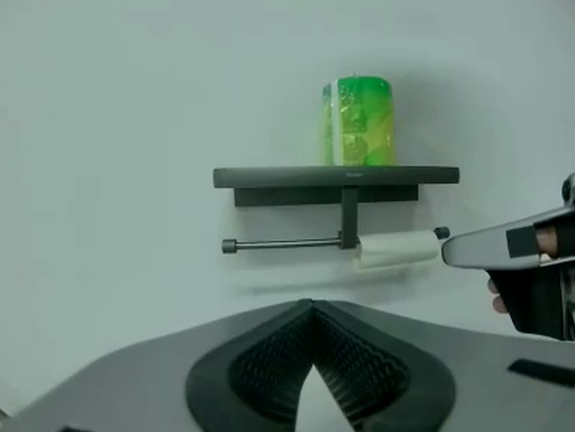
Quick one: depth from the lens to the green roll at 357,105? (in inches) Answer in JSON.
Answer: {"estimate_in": 8.9}
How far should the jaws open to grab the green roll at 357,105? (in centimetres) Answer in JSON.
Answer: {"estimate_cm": 7.6}
